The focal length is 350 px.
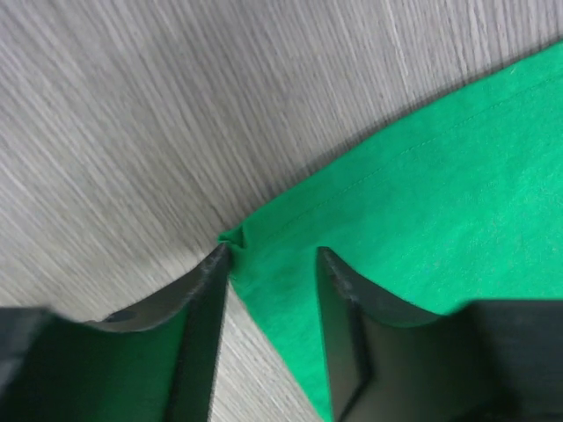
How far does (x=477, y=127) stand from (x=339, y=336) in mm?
120

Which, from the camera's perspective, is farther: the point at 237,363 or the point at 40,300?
the point at 237,363

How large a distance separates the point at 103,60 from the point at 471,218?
7.06 inches

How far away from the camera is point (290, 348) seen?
18.2 centimetres

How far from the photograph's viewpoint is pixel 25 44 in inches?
4.48

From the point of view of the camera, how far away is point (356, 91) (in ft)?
0.465

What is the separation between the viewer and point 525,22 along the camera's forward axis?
14.5 centimetres

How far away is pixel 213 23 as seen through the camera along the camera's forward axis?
0.402 ft

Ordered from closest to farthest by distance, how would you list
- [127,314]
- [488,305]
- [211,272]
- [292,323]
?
[488,305], [127,314], [211,272], [292,323]

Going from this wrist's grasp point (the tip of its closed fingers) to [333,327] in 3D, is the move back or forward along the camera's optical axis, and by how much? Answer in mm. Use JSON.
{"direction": "back", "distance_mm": 41}

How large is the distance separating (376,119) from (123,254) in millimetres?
122

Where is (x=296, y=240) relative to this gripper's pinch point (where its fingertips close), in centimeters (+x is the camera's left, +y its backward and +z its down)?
(-1.0, -0.9, -0.6)

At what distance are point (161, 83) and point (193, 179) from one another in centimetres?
3.8

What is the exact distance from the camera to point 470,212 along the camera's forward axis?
6.89 inches

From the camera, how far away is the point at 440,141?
0.515ft

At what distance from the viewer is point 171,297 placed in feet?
0.295

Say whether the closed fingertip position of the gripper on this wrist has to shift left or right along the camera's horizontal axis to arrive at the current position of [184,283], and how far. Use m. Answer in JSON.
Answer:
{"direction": "left", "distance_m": 0.025}

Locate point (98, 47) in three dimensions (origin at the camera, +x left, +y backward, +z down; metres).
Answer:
(0.064, -0.118, -0.057)

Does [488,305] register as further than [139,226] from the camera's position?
No

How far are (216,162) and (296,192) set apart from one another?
0.118ft

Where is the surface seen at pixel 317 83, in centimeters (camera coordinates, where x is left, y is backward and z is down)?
(-1.4, -13.7, -5.2)

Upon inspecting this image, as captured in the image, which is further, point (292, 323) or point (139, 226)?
point (292, 323)

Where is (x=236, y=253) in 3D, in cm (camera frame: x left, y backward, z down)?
(2.0, -15.2, 1.8)

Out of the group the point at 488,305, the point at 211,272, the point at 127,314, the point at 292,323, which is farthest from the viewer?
the point at 292,323

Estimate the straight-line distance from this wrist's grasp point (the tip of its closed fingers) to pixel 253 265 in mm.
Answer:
13

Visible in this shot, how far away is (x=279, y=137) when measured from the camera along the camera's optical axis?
0.142 m

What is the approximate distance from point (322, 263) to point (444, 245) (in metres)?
0.085
